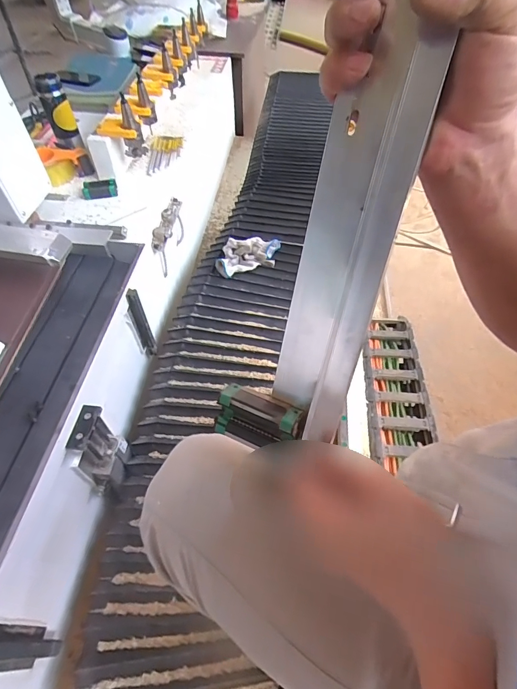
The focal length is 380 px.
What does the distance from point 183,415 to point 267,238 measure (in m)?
0.573

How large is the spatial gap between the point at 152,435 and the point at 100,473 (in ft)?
0.395

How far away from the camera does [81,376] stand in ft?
2.115

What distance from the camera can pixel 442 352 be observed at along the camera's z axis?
5.818 ft

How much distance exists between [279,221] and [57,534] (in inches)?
36.99

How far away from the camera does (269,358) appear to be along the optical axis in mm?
874

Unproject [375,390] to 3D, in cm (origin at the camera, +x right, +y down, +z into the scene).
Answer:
(32.5, 12.7, 104.6)

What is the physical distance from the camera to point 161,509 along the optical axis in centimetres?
36.1

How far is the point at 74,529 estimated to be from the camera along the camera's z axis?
0.723 m

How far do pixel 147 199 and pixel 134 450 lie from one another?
0.709 metres

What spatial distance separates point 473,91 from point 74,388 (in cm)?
63.4

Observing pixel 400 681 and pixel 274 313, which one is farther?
pixel 274 313

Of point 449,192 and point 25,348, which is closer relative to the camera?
point 449,192

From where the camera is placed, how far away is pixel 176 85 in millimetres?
1213

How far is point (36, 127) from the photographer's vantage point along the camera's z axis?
120.6 cm

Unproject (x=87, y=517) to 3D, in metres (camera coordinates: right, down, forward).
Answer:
(-0.322, 0.327, 0.733)

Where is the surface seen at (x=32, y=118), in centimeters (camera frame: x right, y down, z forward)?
(-71.1, -71.1, 119.9)

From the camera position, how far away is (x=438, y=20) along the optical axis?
19.7 centimetres

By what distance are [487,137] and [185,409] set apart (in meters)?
0.689

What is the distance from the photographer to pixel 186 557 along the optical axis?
1.152ft

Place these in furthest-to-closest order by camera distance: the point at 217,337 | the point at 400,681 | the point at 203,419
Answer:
the point at 217,337
the point at 203,419
the point at 400,681

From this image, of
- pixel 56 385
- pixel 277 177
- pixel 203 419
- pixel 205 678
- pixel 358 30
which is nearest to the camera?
pixel 358 30

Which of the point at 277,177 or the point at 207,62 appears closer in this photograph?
the point at 277,177
